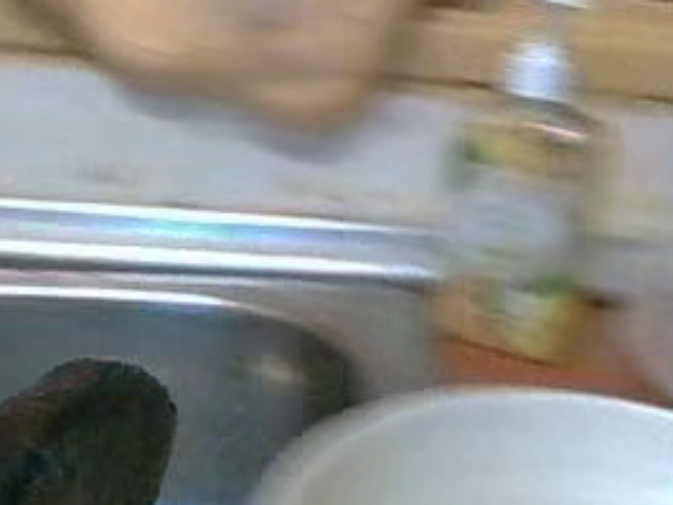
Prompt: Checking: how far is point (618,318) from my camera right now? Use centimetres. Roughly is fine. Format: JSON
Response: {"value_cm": 58}

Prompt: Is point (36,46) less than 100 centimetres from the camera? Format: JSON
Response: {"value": true}

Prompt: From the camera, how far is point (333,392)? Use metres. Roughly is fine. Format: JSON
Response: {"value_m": 0.51}

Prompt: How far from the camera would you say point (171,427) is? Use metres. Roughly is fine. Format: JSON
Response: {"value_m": 0.10}

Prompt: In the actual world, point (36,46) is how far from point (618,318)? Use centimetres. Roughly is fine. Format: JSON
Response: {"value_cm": 38}

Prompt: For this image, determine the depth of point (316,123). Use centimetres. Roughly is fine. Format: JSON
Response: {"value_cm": 61}

